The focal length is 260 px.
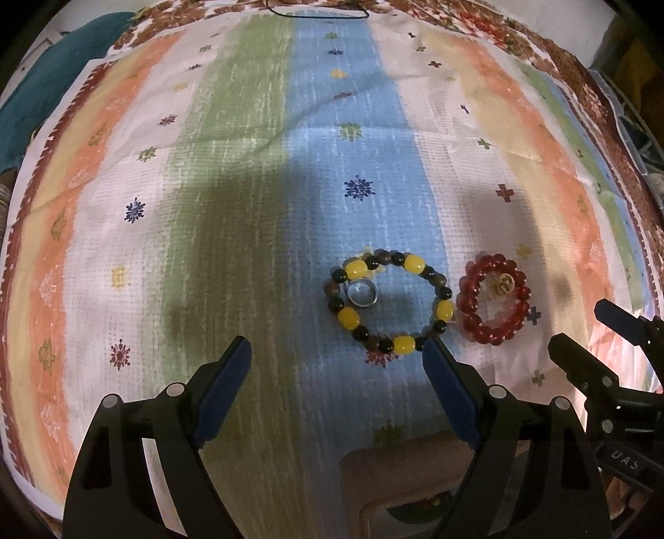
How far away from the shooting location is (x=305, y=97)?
0.682 ft

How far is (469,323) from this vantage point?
0.534ft

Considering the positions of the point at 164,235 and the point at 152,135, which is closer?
the point at 164,235

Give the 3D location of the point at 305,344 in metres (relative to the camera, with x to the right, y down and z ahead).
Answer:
(-0.019, 0.043, 0.150)

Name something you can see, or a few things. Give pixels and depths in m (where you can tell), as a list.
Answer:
- small silver ring [362,293]
- striped cloth [257,199]: 0.174 m
- small gold ornament [504,284]: 0.171 m

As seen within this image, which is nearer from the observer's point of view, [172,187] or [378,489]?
[378,489]

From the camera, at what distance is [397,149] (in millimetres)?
197

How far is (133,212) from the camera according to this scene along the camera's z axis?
0.519 feet

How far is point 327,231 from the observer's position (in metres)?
0.17

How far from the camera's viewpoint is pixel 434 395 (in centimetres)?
14.9

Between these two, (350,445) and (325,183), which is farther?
(325,183)

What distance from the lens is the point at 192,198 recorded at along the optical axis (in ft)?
0.55

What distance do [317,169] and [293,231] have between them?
56 mm

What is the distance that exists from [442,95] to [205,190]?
270 millimetres

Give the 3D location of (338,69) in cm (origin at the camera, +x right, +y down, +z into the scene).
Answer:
(0.3, -23.9, 22.7)

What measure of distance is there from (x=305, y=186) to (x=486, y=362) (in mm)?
189

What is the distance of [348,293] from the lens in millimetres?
162

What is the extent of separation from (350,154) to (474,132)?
0.15 meters
